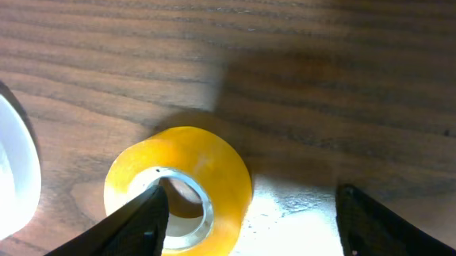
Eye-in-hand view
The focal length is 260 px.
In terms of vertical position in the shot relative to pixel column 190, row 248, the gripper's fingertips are further up.
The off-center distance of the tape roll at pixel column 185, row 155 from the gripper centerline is 2.3 centimetres to the left.
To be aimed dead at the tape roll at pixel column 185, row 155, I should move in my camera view up.
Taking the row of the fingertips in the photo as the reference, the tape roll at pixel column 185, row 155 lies above it.
